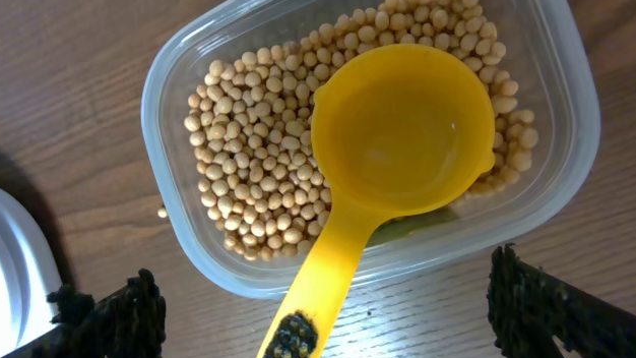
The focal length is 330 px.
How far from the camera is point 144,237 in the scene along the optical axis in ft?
0.732

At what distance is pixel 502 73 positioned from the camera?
129 mm

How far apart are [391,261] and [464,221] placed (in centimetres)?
3.1

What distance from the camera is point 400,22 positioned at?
0.137 m

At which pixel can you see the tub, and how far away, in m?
[167,90], 0.138 m

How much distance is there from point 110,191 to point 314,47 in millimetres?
175

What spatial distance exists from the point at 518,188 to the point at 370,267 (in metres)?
0.061

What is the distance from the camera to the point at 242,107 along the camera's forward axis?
14.9 cm

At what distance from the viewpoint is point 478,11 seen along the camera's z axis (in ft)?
0.423

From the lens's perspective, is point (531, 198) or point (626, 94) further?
point (626, 94)

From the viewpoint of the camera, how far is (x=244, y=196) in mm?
144

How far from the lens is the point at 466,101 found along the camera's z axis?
0.122 metres

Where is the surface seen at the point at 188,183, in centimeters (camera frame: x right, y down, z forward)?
(-5.6, 0.2, 14.1)

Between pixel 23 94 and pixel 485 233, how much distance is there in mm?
306

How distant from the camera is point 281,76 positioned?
0.151 metres

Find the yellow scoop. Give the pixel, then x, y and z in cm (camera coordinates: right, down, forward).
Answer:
(399, 130), at (3.3, -2.0, 13.4)

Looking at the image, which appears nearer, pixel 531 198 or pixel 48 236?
pixel 531 198

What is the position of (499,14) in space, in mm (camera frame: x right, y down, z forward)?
(69, -62, 124)

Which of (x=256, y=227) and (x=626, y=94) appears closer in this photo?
(x=256, y=227)
